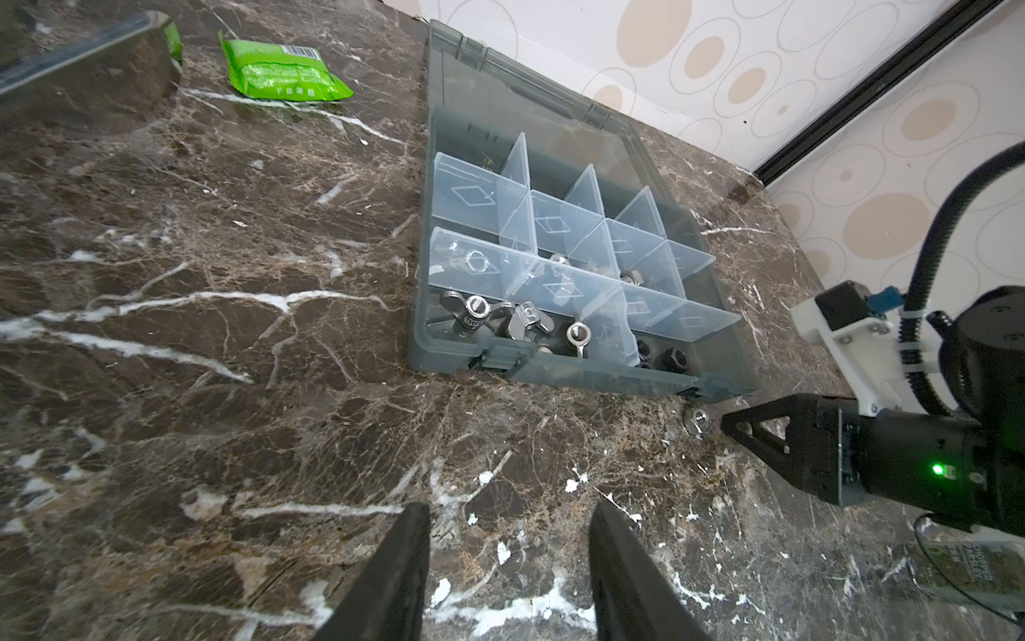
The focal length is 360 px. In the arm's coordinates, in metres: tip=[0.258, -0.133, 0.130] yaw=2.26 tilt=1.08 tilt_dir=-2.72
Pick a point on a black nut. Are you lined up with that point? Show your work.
Black nut: at (674, 359)
Spot straight below the gripper: (401, 545)
Error right in the picture ≈ 0.225 m
Error up in the picture ≈ 0.138 m
Picture right, in the arm's axes = (cos(yaw), sin(yaw)) = (cos(2.26), sin(2.26)) = (-0.636, 0.772)
Picture up, in the arm's axes = (-sin(yaw), cos(yaw)) = (-0.772, -0.636)
Move = error right × picture right + error up × picture up = 0.225 × (-0.636, 0.772) + 0.138 × (-0.772, -0.636) = (-0.250, 0.086) m
Goal = tip + move = (0.258, -0.133) + (-0.250, 0.086) = (0.008, -0.047) m
Distance to move = √((-0.250)² + 0.086²) = 0.264 m
Lined up (within 0.02 m)? 0.264 ≥ 0.02, so no
